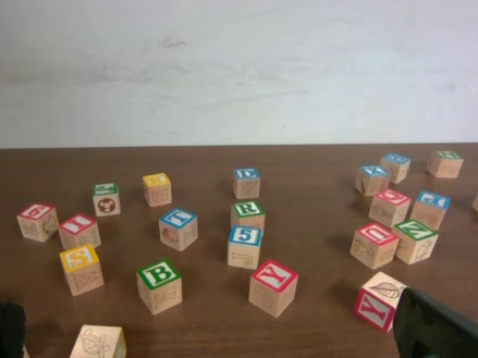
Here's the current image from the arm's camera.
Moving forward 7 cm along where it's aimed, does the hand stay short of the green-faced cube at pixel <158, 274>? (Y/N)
Y
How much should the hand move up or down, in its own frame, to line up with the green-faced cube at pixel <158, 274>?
down 12.6 cm
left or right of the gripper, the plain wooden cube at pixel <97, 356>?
left
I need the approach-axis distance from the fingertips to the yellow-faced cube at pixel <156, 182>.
around 33.5 cm
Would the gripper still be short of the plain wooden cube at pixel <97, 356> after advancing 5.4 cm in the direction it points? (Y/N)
Y
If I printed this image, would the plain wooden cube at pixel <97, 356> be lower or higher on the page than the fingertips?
lower
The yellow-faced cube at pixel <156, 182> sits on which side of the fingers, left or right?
left
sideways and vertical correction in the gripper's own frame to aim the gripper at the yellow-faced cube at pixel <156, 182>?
left 5.4 cm; down 11.4 cm
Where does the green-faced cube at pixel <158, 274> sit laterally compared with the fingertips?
left 3.4 cm
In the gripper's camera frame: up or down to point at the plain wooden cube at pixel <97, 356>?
down
